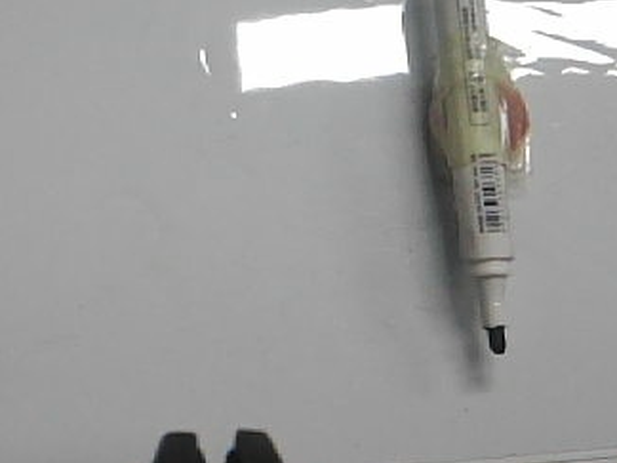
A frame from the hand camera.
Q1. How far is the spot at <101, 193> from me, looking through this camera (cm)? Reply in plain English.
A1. From the lens, the spot at <101, 193> is about 29.9cm away.

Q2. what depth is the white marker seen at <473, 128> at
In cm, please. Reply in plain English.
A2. The white marker seen at <473, 128> is at a depth of 28.6cm.

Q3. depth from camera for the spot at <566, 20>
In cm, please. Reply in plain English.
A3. The spot at <566, 20> sits 32.7cm from the camera.

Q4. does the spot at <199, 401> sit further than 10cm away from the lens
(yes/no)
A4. yes

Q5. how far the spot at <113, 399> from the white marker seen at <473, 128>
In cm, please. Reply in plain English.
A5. Measured in 3D, the distance from the spot at <113, 399> to the white marker seen at <473, 128> is 13.5cm.

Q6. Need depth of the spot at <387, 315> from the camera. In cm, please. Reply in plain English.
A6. The camera's distance to the spot at <387, 315> comes out to 29.5cm.

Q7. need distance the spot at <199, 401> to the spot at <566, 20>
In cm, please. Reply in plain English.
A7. The spot at <199, 401> and the spot at <566, 20> are 17.6cm apart.

